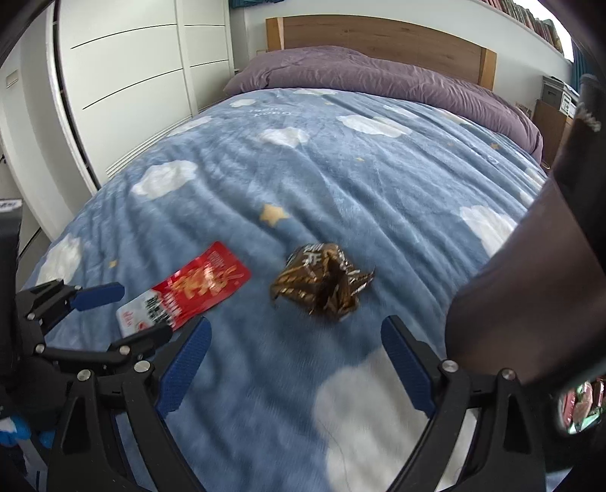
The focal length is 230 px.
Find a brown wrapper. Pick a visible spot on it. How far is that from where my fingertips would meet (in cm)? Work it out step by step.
Where the fingertips would meet: at (298, 317), depth ≈ 12.9 cm
Brown wrapper: at (318, 277), depth ≈ 15.7 cm
Ahead = object depth − fingertip depth = 15.7 − 12.9 = 2.8 cm
Right of the fingertips ≈ 1.4 cm
Down from the fingertips ≈ -2.0 cm
Total distance = √(ahead² + right² + down²) = √(2.8² + 1.4² + (-2.0)²) = 3.7 cm
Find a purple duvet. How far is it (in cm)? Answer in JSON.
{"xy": [320, 67], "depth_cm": 78.8}
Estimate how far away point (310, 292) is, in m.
0.158
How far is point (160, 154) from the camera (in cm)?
44.7
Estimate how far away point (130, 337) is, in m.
0.115
